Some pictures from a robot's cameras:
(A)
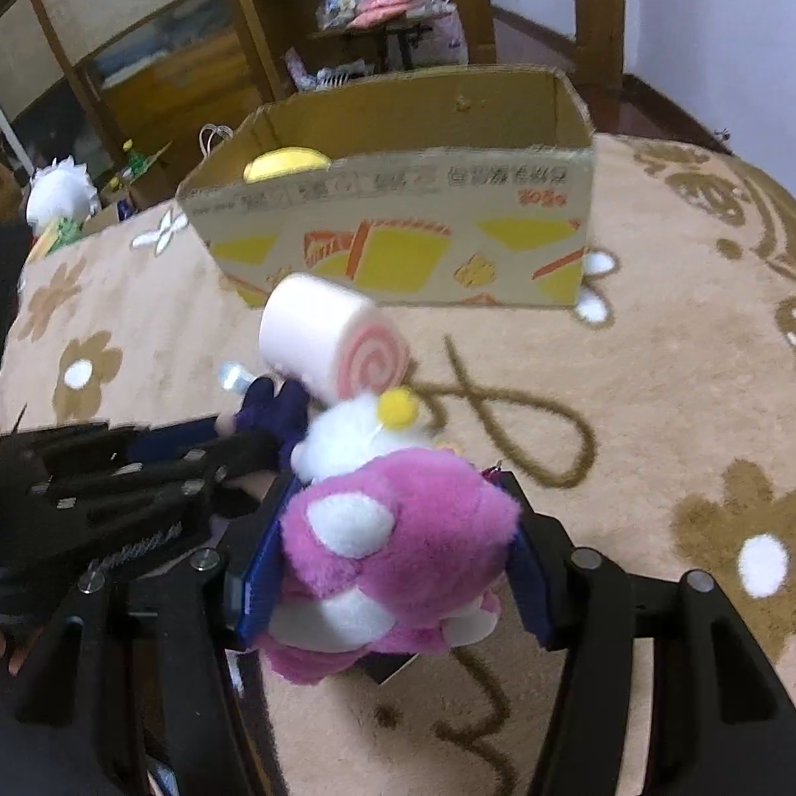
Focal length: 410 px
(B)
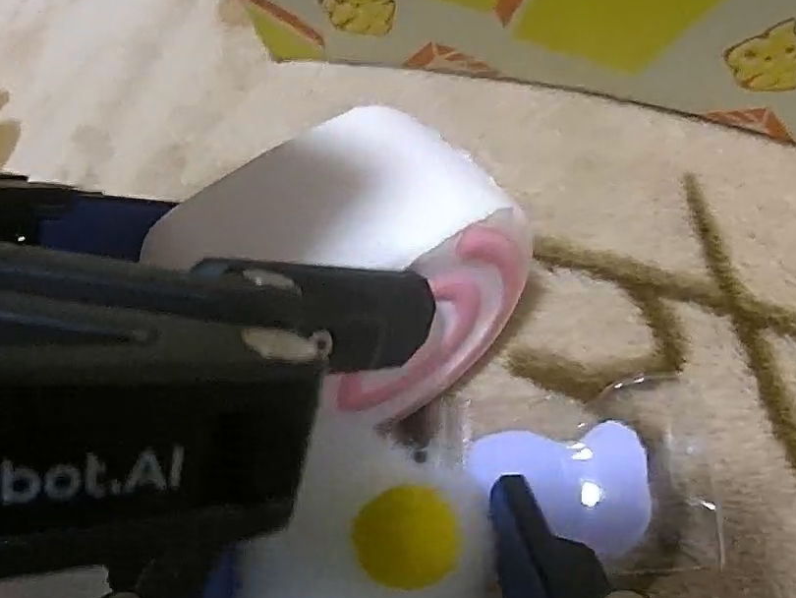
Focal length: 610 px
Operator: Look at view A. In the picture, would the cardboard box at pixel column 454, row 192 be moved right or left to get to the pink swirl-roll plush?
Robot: left
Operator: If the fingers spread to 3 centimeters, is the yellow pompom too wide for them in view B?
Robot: No
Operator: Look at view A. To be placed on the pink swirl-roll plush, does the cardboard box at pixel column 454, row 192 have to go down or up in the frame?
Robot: down
